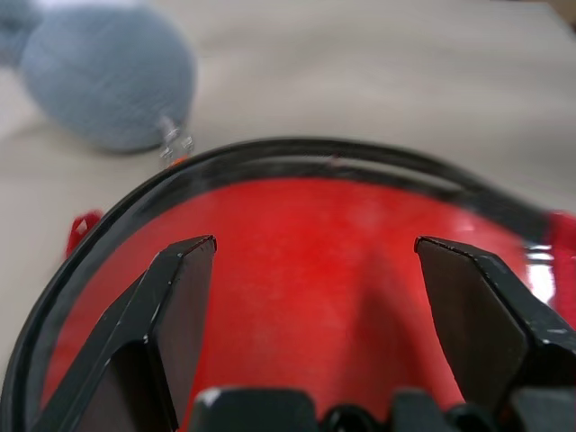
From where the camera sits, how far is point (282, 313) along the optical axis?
0.376 feet

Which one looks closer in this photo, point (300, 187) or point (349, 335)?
point (349, 335)

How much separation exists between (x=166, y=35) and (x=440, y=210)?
0.149 metres

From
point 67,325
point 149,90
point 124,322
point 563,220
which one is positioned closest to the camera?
point 124,322

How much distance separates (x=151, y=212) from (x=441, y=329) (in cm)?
11.3

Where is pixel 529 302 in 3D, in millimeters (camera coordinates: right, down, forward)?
(45, 16, 65)

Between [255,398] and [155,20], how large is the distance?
0.560ft

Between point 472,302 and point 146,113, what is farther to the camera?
point 146,113

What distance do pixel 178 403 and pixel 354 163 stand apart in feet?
0.414

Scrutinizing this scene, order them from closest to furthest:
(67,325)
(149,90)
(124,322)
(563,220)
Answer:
(124,322), (67,325), (563,220), (149,90)

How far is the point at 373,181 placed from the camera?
0.159 metres

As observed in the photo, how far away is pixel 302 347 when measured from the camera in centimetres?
10.7

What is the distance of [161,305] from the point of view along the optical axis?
0.065 metres

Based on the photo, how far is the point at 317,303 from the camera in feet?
0.389

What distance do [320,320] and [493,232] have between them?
80mm

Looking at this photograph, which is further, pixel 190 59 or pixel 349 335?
pixel 190 59

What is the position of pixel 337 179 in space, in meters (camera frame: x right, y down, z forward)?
(0.022, -0.017, 0.160)

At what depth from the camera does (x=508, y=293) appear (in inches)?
2.64

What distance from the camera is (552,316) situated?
0.205ft

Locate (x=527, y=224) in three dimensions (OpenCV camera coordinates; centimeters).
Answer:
(9.5, 0.3, 13.8)

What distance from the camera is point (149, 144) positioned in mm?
188

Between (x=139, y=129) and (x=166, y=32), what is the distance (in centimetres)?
4.8

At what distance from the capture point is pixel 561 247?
0.417 ft
